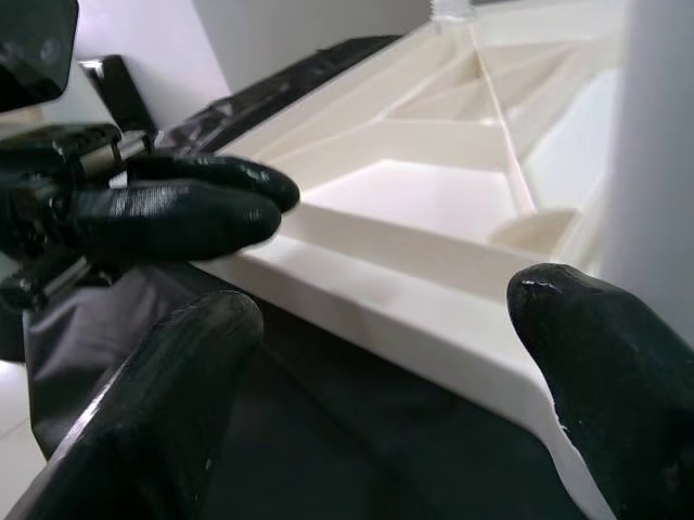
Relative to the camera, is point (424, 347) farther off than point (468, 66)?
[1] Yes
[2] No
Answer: 2
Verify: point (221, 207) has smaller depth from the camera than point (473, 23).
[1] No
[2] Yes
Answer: 2
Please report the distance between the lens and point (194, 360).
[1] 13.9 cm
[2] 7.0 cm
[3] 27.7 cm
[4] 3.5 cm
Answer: 2
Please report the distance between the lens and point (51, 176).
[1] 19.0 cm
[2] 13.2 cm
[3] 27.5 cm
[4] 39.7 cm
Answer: 2
